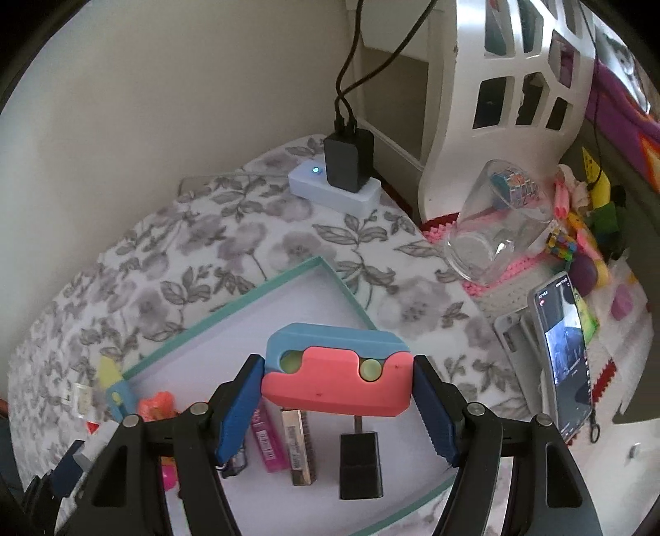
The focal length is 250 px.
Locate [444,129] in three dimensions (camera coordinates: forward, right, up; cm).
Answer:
(18.4, 10.2, 14.9)

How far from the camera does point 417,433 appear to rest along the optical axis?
0.593ft

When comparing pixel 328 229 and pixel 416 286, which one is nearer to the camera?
pixel 416 286

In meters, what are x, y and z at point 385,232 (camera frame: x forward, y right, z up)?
(0.282, 0.058, 0.066)

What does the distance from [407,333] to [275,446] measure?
153 mm

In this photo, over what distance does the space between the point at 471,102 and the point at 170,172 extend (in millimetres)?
461

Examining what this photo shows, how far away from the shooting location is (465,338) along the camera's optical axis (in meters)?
0.22

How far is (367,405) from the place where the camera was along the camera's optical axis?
9.9 cm

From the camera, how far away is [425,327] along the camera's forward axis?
225 mm

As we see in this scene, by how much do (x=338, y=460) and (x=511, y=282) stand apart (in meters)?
0.27

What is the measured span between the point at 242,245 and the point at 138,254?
7.96 inches

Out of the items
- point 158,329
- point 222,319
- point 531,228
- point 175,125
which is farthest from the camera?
point 175,125

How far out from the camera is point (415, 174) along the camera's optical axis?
34.5cm

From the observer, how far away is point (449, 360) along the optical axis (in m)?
0.21

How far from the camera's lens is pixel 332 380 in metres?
0.10

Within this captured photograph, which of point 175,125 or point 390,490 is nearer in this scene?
point 390,490

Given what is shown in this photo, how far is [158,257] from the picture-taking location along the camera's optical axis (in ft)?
1.00

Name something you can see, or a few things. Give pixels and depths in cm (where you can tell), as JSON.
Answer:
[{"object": "brown tube", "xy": [298, 447], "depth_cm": 16.6}, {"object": "pink tube", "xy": [263, 437], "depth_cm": 18.1}, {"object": "black plug", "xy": [348, 159], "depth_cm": 23.6}, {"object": "white power strip", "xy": [334, 189], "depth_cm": 28.1}, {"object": "phone", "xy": [563, 350]}, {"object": "white toy house", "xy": [515, 83]}]
